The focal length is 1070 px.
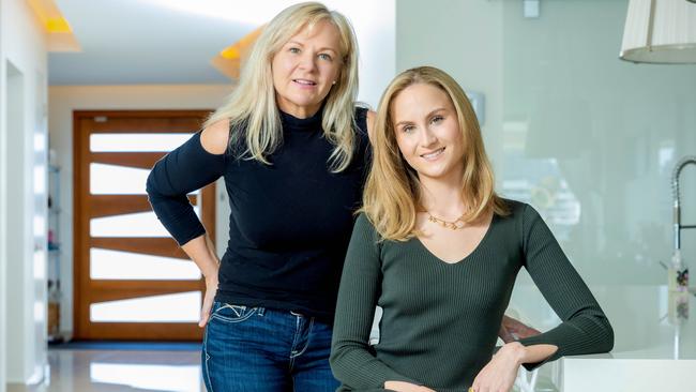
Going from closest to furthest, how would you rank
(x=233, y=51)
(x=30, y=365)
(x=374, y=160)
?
(x=374, y=160)
(x=30, y=365)
(x=233, y=51)

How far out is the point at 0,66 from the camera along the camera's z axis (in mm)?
5934

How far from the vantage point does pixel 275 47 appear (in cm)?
194

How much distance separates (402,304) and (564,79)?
9.59 feet

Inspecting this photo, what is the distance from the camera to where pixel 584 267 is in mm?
4398

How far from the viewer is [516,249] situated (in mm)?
1737

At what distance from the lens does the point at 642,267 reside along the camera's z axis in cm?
439

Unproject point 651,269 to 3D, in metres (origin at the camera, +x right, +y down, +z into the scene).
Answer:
(1.24, 0.30, 4.38)

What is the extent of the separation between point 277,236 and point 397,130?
1.08 ft

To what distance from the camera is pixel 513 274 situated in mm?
1733

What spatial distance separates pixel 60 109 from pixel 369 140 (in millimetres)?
9206

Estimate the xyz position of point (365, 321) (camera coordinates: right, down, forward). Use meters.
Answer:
(0.03, 0.20, 1.71)

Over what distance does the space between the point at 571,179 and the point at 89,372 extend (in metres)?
5.05

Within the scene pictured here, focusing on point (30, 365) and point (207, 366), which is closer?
point (207, 366)

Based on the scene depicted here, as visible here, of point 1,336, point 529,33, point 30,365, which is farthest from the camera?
point 30,365

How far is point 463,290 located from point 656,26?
1.34 m

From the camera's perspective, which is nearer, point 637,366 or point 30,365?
point 637,366

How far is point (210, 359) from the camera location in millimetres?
2004

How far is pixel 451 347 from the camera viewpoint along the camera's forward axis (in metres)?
1.70

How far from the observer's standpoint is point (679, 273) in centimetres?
294

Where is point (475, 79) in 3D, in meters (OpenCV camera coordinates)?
(0.51, -0.47, 4.30)

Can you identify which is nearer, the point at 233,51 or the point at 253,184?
the point at 253,184

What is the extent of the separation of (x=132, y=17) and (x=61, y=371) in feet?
10.3
